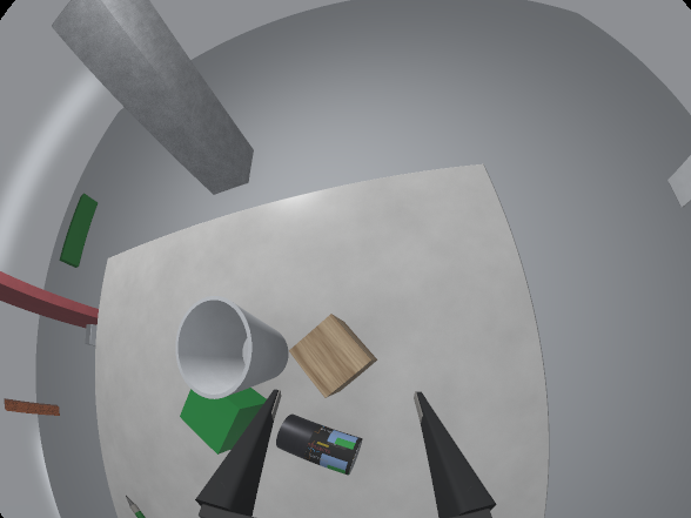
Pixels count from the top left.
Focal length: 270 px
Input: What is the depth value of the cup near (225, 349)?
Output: 8.2 inches
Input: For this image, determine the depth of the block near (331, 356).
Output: 6.9 inches
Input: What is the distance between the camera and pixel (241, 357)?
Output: 8.9 inches
